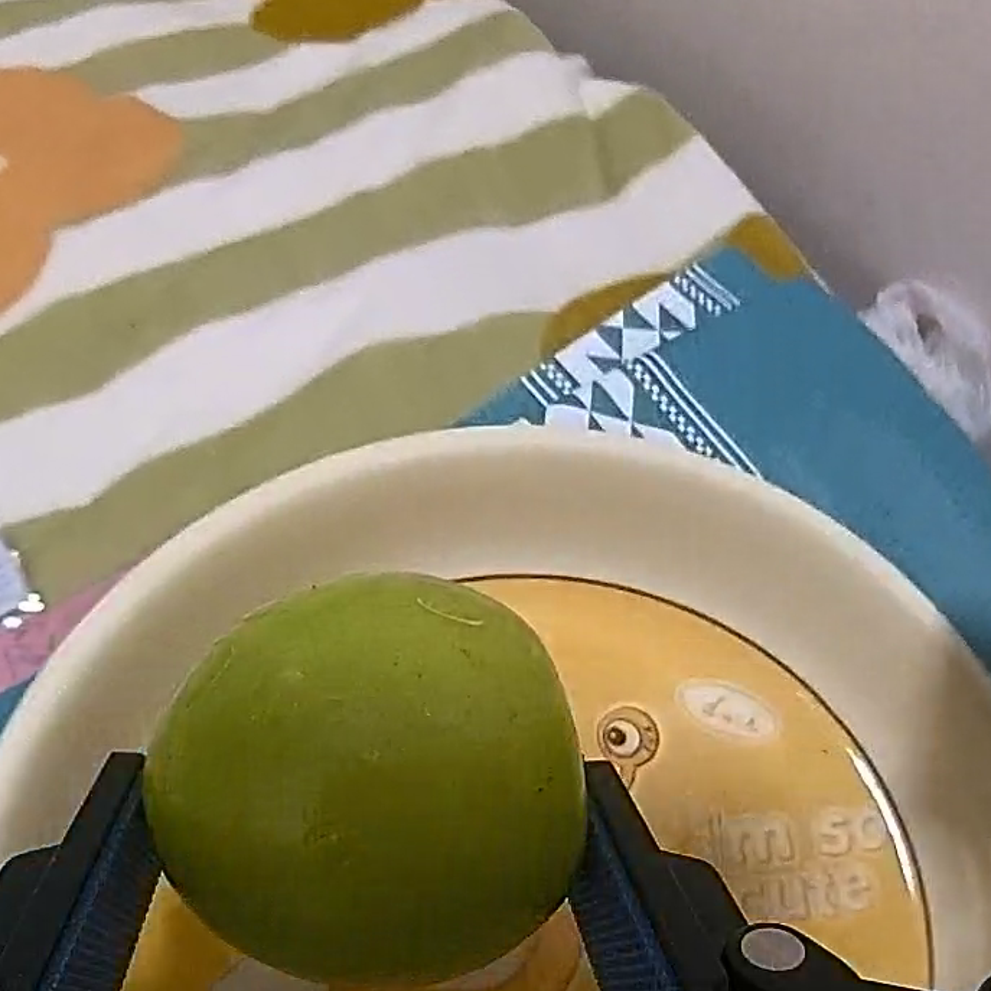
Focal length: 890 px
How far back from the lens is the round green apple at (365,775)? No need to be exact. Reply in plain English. Along the camera's viewing axis, the round green apple at (365,775) is 9 cm out.
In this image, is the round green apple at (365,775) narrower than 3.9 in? yes
